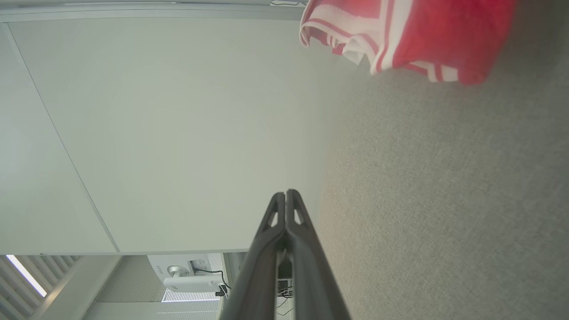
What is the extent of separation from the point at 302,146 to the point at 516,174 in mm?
729

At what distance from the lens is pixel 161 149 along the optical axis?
32.26 inches

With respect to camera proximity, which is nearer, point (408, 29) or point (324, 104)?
point (408, 29)

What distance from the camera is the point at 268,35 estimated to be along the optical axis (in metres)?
0.65

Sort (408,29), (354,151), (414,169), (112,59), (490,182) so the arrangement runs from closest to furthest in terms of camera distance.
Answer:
(408,29), (490,182), (414,169), (354,151), (112,59)

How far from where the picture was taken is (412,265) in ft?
0.65

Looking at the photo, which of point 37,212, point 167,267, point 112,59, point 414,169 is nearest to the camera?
point 414,169

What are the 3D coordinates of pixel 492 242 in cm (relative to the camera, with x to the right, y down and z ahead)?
(13.0, 4.1, 13.1)

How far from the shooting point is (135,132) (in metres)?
0.78

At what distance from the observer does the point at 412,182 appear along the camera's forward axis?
0.637 ft

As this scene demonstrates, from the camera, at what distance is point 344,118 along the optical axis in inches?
13.72

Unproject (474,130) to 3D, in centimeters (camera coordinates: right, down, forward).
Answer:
(12.3, -3.0, 13.8)

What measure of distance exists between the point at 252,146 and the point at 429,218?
71.3cm

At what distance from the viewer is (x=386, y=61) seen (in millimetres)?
121

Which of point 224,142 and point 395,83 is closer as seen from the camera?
point 395,83

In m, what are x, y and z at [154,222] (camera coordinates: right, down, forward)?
(-0.594, 0.204, 0.997)

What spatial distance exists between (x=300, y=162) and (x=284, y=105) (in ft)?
0.75

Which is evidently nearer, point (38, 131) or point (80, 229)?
point (38, 131)

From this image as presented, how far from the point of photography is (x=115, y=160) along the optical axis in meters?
0.82

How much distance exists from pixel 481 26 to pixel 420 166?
0.372 ft

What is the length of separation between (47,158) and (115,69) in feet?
1.45

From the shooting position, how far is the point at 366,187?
0.905 ft
